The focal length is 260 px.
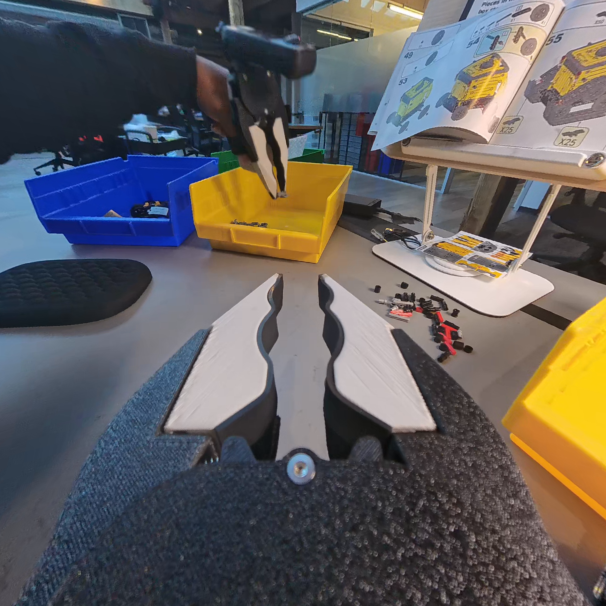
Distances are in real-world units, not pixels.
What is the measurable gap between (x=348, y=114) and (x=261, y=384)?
5.870 m

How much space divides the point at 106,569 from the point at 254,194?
0.597m

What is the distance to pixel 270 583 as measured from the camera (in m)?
0.038

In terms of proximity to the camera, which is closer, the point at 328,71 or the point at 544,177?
the point at 544,177

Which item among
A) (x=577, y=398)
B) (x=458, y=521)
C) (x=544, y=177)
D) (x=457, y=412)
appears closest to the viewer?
(x=458, y=521)

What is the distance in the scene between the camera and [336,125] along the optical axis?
4.980 metres

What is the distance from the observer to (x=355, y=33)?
456.4cm

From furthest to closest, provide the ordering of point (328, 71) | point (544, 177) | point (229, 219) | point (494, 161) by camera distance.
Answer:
point (328, 71) → point (229, 219) → point (494, 161) → point (544, 177)

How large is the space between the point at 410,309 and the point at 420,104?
0.258 metres

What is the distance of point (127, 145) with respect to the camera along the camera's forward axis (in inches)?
74.45

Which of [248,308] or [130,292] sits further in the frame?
[130,292]

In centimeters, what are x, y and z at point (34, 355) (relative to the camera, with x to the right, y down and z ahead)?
(-25.4, 5.0, 24.4)

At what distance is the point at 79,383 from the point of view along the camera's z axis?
22.0 centimetres

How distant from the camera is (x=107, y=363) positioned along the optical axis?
238 mm

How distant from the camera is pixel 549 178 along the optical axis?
257 millimetres

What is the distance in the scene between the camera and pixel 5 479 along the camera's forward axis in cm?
16.3

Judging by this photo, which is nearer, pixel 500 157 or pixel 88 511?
pixel 88 511

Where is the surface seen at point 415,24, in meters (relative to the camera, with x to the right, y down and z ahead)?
(1.690, -4.173, 3.861)

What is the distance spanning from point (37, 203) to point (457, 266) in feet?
2.108

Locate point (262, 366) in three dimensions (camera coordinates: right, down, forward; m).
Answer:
(-0.013, 0.020, 0.079)

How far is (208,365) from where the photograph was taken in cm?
8.0

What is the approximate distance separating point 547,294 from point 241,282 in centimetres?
41.8
